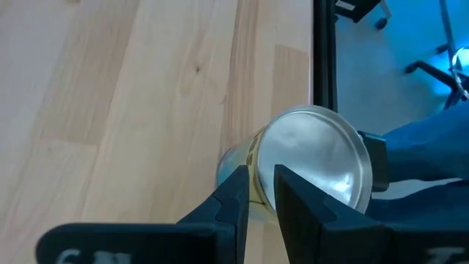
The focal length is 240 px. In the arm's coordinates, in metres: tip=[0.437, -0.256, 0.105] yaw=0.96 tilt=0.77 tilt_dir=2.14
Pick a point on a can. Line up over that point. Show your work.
Can: at (308, 140)
Spot straight below the gripper: (258, 176)
Gap right in the image ≈ 0.027 m
Gap up in the image ≈ 0.019 m
Image right, in the arm's axes = (cos(yaw), sin(yaw)) = (cos(0.96), sin(0.96)) = (0.574, 0.819)
Image up, in the arm's axes = (-sin(yaw), cos(yaw)) = (-0.819, 0.574)
Move = gap right · image right + gap up · image up = 0.027 · (0.574, 0.819) + 0.019 · (-0.819, 0.574) = (0.000, 0.033) m
New position = tip + move = (0.437, -0.256) + (0.000, 0.033) = (0.437, -0.223) m
Distance to move = √(0.000² + 0.033²) = 0.033 m
Already lined up (within 0.02 m)? 0.033 ≥ 0.02, so no
